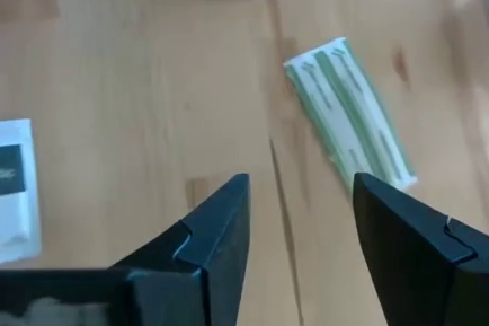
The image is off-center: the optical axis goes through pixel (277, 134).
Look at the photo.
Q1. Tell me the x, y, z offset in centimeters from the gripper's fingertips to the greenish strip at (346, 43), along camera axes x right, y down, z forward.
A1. (2.9, -6.6, 9.1)

